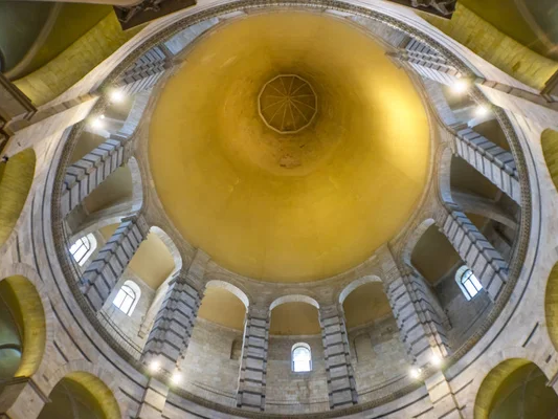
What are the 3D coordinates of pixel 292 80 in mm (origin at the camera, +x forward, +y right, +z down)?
(22586, 662, -6256)

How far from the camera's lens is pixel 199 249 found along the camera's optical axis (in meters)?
19.1

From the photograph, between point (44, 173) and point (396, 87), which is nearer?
point (44, 173)

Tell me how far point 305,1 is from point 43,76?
647 centimetres

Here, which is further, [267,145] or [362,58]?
[267,145]

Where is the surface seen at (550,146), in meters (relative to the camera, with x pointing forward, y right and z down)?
(10.31, 6.05, -1.41)

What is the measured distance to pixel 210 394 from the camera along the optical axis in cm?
1838

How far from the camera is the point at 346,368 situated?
588 inches

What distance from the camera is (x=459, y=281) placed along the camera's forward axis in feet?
63.5

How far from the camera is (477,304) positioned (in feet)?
57.9

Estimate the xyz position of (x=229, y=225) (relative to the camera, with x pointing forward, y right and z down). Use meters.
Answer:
(20.81, -2.18, 0.72)

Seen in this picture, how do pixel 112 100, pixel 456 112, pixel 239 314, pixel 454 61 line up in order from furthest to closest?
pixel 239 314 > pixel 456 112 > pixel 112 100 > pixel 454 61

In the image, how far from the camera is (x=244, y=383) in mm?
14489

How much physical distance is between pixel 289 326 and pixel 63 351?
1198cm

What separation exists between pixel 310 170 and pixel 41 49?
49.0ft

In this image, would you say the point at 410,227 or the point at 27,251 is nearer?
the point at 27,251

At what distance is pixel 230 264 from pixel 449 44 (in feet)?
42.0

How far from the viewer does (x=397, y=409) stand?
1273 centimetres

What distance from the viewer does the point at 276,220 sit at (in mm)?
21630

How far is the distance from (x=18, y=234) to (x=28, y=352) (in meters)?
2.68

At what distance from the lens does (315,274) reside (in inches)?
794

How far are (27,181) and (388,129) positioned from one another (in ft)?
46.7

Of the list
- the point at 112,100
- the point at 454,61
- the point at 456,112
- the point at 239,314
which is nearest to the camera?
the point at 454,61
